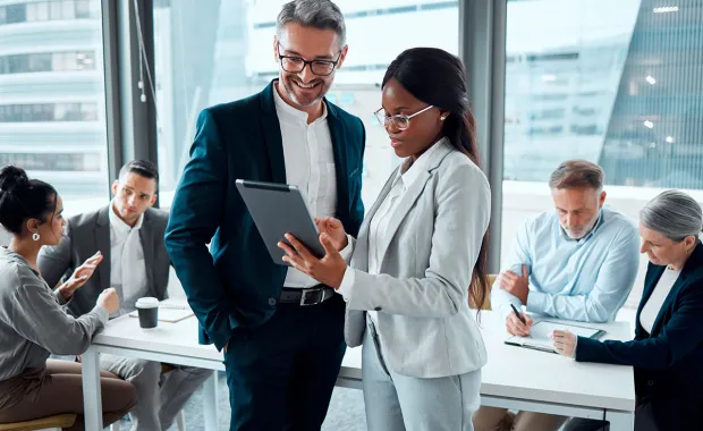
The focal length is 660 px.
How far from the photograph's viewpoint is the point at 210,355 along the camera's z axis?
7.16 feet

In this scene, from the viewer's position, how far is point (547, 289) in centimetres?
278

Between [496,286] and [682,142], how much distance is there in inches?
56.6

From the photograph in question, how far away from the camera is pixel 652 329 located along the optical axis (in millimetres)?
2146

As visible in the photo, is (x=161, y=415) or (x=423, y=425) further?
(x=161, y=415)

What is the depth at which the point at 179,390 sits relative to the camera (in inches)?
116

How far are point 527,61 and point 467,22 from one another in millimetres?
405

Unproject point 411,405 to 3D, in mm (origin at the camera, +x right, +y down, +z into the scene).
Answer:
(140, 447, 1543)

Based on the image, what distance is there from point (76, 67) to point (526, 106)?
8.21ft

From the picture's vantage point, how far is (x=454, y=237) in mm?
1458

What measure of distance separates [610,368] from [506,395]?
1.21ft

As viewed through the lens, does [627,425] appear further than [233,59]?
No

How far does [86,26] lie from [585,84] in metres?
2.75

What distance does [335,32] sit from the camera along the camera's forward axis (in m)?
1.76

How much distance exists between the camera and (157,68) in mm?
3938

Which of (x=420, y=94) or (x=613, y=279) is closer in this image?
(x=420, y=94)

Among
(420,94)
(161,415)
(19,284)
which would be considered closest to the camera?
(420,94)

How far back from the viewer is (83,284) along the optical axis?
2.78 meters

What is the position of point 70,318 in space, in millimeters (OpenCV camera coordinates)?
(-977, 357, 2281)

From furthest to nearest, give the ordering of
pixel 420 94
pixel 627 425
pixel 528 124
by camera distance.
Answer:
pixel 528 124
pixel 627 425
pixel 420 94

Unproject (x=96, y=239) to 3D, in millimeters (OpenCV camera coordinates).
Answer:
(-1143, 110, 2943)

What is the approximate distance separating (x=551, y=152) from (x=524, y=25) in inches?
28.5

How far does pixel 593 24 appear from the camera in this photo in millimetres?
3520
